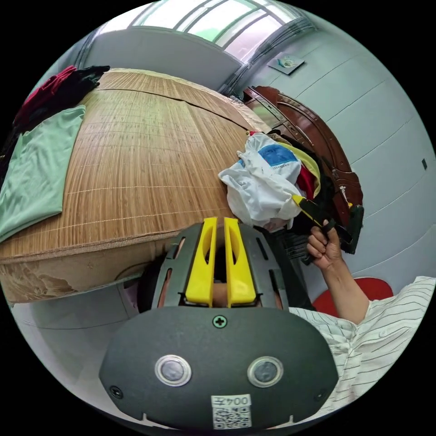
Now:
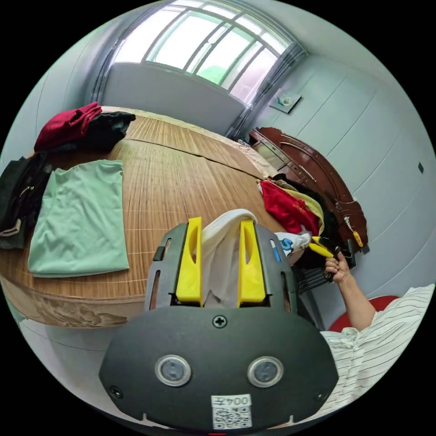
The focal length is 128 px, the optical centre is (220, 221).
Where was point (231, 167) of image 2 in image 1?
[218, 115]
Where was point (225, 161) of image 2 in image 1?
[211, 109]
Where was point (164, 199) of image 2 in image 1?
[122, 134]
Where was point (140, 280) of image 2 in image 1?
[70, 227]
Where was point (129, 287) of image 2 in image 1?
[58, 236]
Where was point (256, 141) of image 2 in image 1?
[250, 98]
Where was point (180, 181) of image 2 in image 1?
[149, 118]
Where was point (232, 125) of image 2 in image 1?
[225, 82]
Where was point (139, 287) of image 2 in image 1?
[68, 235]
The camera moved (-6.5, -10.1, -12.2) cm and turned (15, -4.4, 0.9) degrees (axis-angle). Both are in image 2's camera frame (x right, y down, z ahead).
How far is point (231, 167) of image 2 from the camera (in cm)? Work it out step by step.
Match in image 1: (218, 115)
Lens distortion: too large to triangulate
Depth by eye ≈ 110.0 cm
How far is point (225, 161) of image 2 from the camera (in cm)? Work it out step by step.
Match in image 1: (211, 109)
Lens distortion: too large to triangulate
Depth by eye ≈ 110.5 cm
